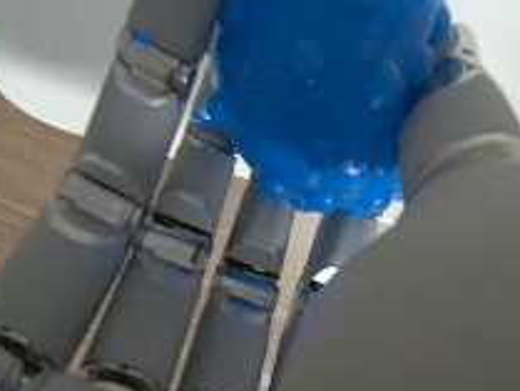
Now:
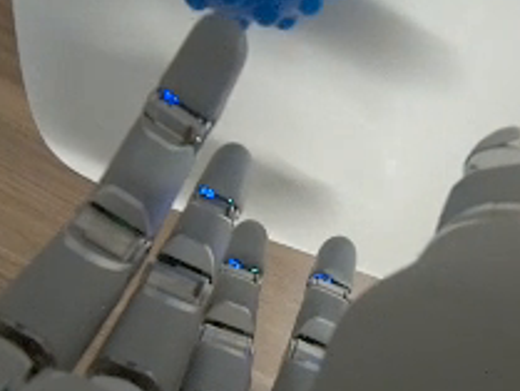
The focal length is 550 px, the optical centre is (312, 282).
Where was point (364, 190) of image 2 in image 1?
hidden
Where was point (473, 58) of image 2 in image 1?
out of view
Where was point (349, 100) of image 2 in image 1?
hidden
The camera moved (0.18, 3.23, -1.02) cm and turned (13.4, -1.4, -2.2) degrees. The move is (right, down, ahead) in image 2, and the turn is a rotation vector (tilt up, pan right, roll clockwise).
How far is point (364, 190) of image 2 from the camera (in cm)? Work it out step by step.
Match in image 1: hidden, so can't triangulate
Estimated depth ≈ 21.7 cm
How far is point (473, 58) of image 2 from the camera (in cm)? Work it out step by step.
Match in image 1: out of view, so can't triangulate
Estimated depth ≈ 18.2 cm
